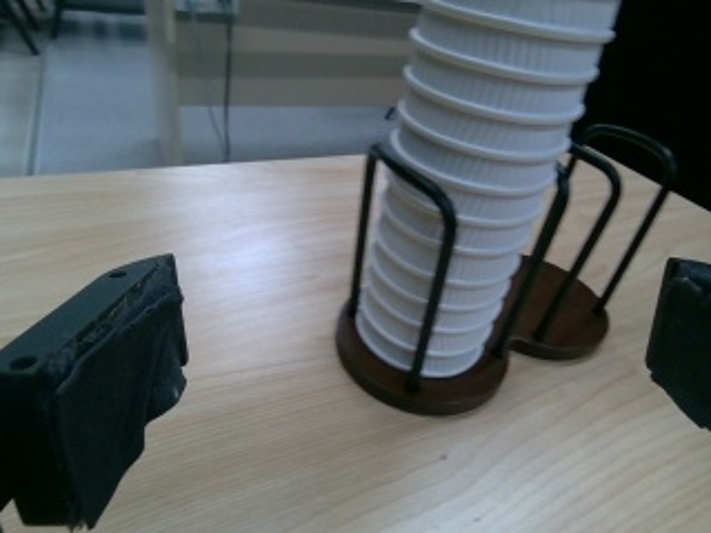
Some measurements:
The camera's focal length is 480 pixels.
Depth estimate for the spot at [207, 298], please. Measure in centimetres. 31.0
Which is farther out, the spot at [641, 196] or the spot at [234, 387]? spot at [641, 196]
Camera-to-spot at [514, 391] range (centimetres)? 28.3
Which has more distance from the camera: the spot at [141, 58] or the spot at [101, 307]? spot at [141, 58]
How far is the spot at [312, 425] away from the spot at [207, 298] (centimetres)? 11.4
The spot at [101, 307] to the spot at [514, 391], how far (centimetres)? 26.1
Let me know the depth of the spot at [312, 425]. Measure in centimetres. 24.5
